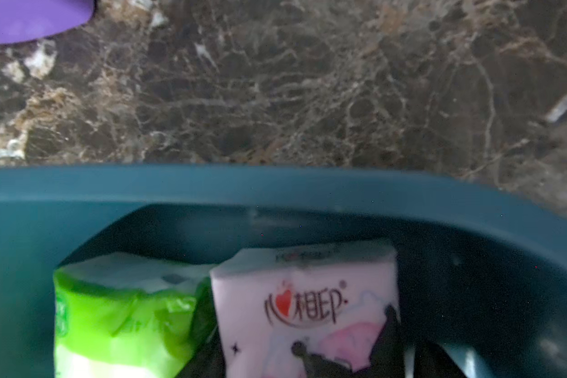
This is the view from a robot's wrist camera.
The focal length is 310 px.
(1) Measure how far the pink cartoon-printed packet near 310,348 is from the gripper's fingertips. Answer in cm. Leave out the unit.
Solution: 2.7
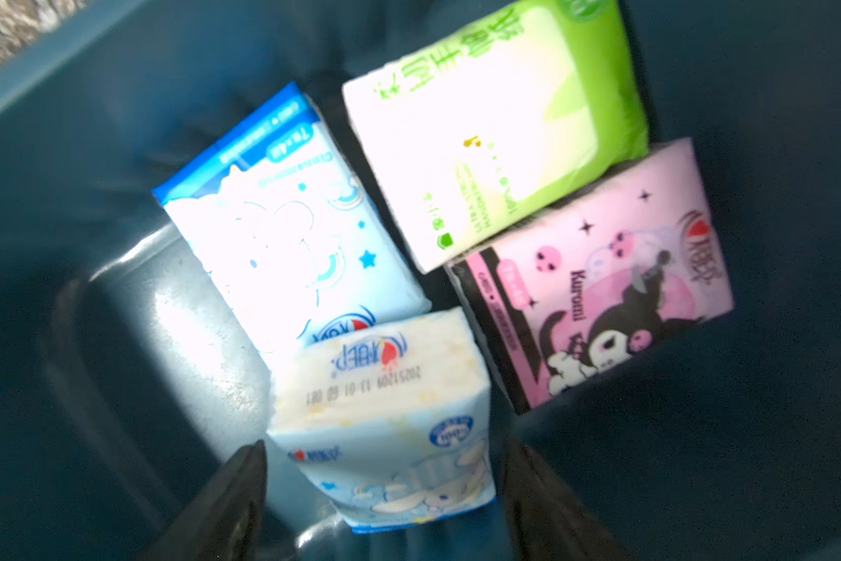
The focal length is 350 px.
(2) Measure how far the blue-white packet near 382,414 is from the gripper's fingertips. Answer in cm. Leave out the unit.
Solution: 2.3
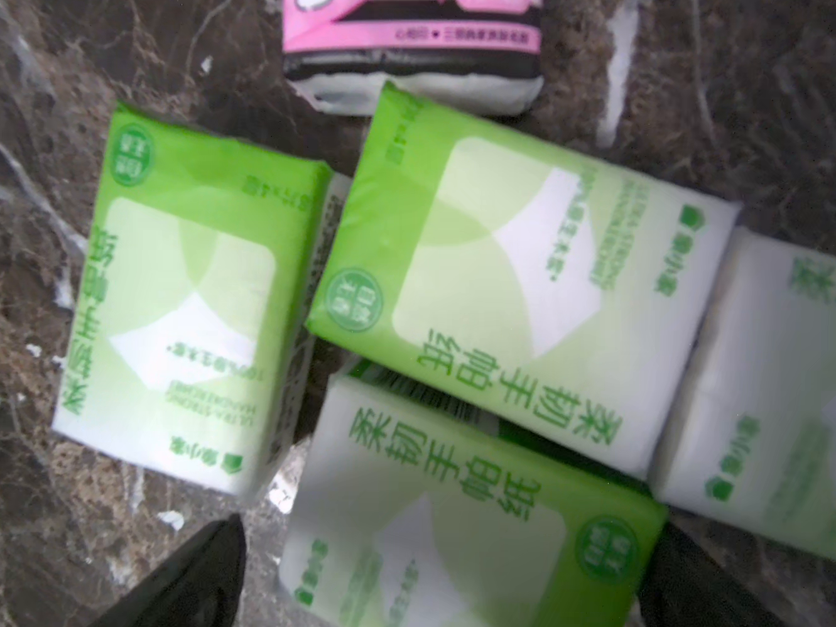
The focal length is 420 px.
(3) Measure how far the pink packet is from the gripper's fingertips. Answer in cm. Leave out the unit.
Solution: 10.3
